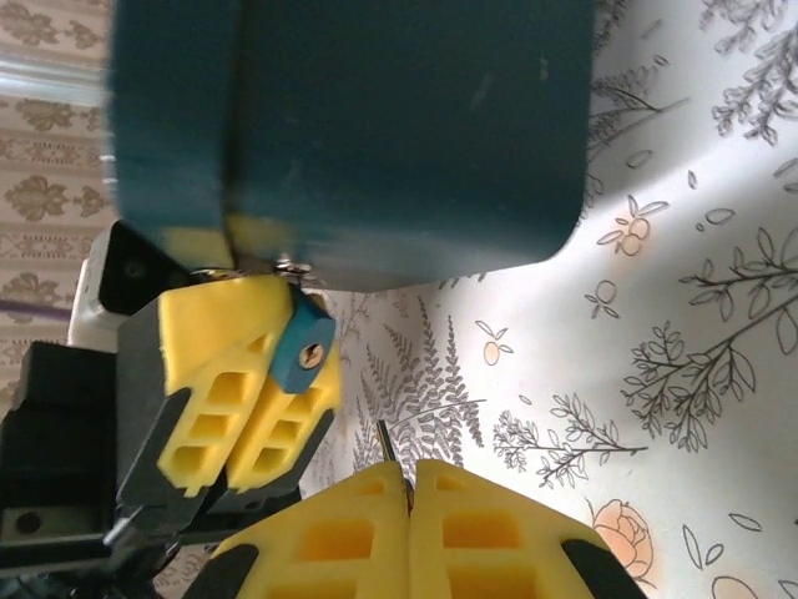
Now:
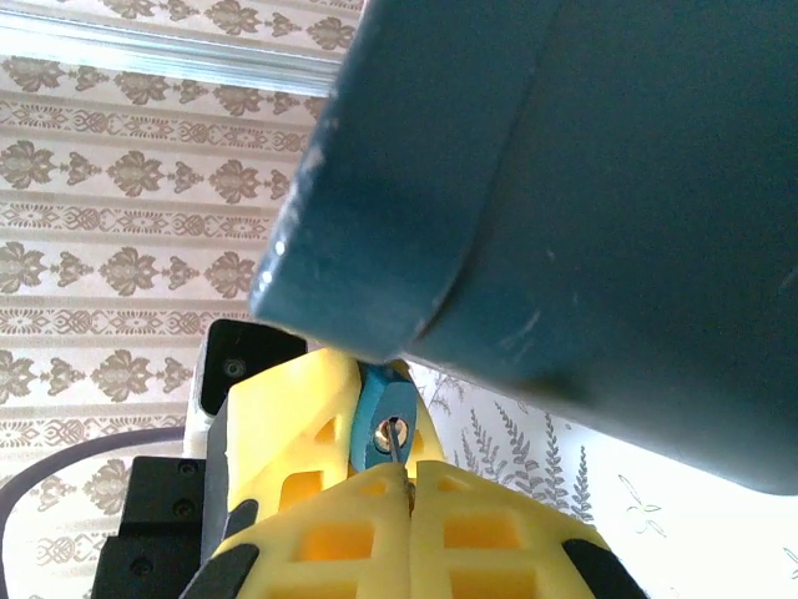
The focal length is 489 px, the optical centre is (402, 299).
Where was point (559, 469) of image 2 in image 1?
[434, 351]
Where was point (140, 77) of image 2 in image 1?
[44, 106]
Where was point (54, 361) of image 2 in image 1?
out of view
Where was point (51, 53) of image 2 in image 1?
out of view
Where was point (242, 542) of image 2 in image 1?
on the gripper
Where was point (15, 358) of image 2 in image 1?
out of view
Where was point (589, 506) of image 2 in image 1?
[458, 368]
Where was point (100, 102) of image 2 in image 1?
[1, 128]
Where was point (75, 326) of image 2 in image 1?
out of view
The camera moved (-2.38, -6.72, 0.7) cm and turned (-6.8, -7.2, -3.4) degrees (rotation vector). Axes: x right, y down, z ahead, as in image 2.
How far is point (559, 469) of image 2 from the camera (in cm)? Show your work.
Match in image 1: (434, 351)
Lens distortion: small
Without the rotation = (434, 351) rotated by (6.8, 7.2, 3.4) degrees = (495, 297)
Shift in y = 297 - 469 = -172 px
Pixels from centre = 297 - 299 = -2 px
Depth = (focal length · move down - pixels from centre · move ahead) / shift = (489 · (-6.72) - (-2) · 0.7) / (-172) = (-3286.08 - (-1.4)) / (-172) = -3284.68 / (-172) = 19.1 cm
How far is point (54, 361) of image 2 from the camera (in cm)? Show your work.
Match in image 1: out of view, so can't triangulate
Depth by eye ≈ 62.3 cm
